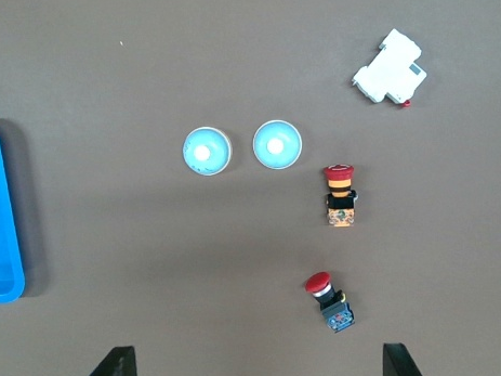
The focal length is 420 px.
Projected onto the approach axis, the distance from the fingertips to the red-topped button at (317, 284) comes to 15.3 inches.
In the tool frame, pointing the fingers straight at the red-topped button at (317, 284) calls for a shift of 2.2 inches right and 3.9 inches down.
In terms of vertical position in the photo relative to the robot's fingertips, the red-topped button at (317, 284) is further up.
